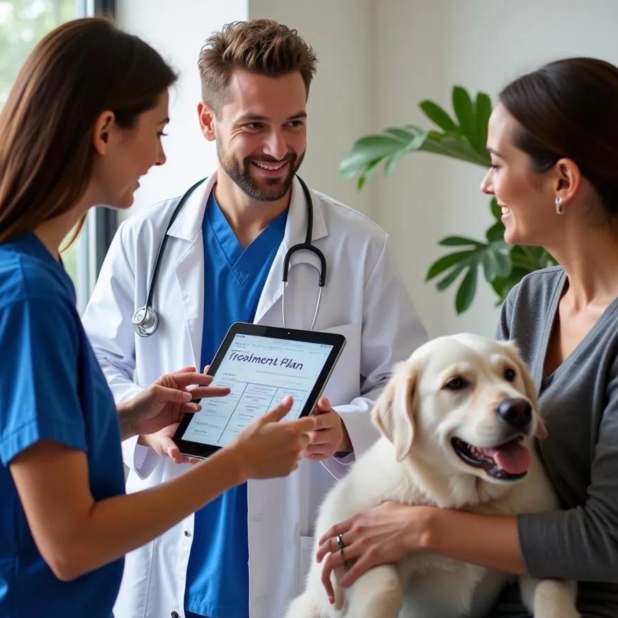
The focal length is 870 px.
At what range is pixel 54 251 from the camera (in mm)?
1242

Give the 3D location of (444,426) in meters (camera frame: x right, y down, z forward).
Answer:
(0.21, 0.19, 1.37)

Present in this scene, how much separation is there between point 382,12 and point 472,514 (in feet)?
8.52

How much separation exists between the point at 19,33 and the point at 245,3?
72 centimetres

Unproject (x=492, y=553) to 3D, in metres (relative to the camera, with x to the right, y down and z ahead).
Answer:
(0.28, 0.37, 1.31)

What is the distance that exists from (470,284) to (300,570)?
3.85ft

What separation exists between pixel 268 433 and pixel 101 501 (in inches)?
10.2

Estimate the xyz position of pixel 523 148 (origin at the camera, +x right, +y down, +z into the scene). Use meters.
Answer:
(0.36, -0.27, 1.46)

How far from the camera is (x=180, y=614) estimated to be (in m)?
1.85

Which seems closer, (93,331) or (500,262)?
(93,331)

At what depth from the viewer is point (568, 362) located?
1415 millimetres

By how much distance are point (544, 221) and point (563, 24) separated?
75.4 inches

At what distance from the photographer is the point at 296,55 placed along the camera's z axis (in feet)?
6.50

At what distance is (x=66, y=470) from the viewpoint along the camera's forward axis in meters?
1.05

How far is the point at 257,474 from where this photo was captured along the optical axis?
1210mm

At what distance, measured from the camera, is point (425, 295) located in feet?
11.5

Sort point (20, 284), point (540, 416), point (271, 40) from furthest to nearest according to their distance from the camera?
point (271, 40) > point (540, 416) > point (20, 284)

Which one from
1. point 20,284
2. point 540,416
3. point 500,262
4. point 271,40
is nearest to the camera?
point 20,284

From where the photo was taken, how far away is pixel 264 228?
2.03 meters

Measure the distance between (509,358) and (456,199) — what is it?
2.07m

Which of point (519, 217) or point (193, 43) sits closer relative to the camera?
point (519, 217)

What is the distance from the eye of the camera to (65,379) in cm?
108

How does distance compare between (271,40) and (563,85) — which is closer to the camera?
(563,85)
